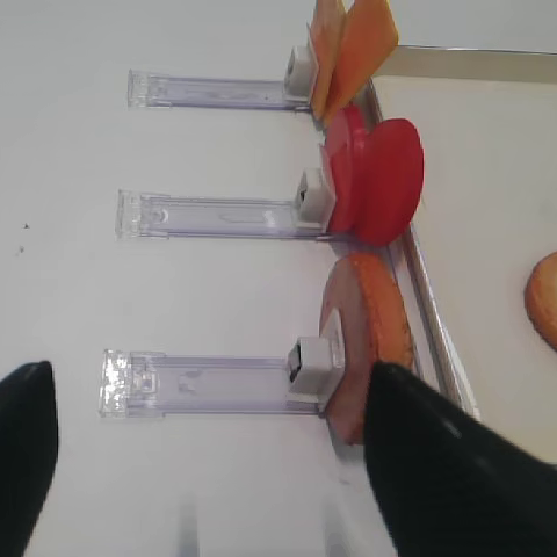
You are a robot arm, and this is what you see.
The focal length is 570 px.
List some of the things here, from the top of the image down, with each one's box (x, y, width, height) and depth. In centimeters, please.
orange toy cheese slice: [323, 0, 75, 126], 40.6 cm
orange toy cheese slice: [310, 0, 36, 121], 44.6 cm
clear plastic rail: [128, 71, 182, 40], 48.8 cm
red toy tomato slice: [323, 106, 44, 127], 37.5 cm
red toy tomato slice: [352, 120, 72, 126], 35.4 cm
clear plastic rail: [116, 190, 212, 49], 40.8 cm
brown round toy patty: [320, 253, 93, 191], 26.1 cm
clear plastic rail: [100, 350, 219, 68], 33.3 cm

